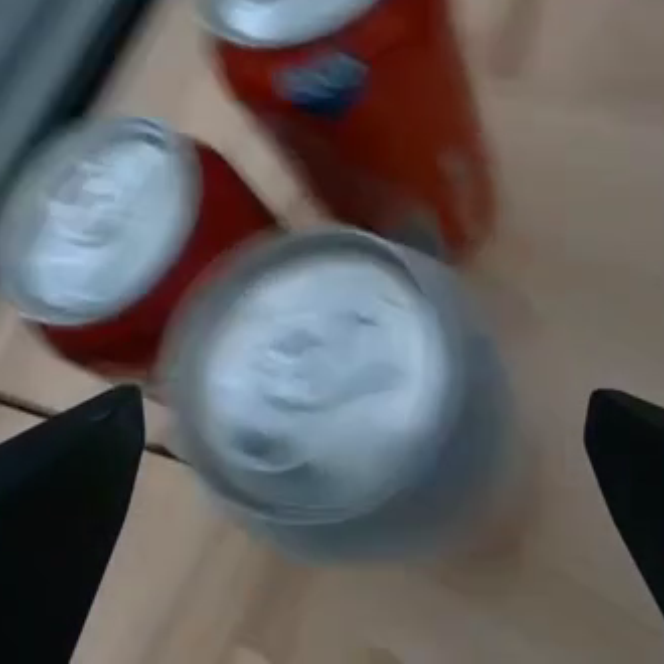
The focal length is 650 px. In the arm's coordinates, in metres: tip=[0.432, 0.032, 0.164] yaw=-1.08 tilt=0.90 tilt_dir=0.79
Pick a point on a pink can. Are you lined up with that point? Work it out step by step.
Pink can: pixel (328, 393)
Where the gripper would land if it went straight down: (372, 421)
Offset right in the image ≈ -0.003 m
Offset up in the image ≈ 0.001 m
Image right, in the arm's axes = (cos(yaw), sin(yaw)) = (cos(-1.08), sin(-1.08)) = (0.471, -0.882)
Image up, in the arm's axes = (-sin(yaw), cos(yaw)) = (0.882, 0.471)
Move = offset right × image right + offset up × image up = -0.003 × (0.471, -0.882) + 0.001 × (0.882, 0.471) = (-0.001, 0.003) m
New position = tip + move = (0.432, 0.032) + (-0.001, 0.003) = (0.431, 0.035) m
Distance to move = √((-0.001)² + 0.003²) = 0.003 m
Lined up (within 0.02 m)? 0.003 < 0.02, so yes
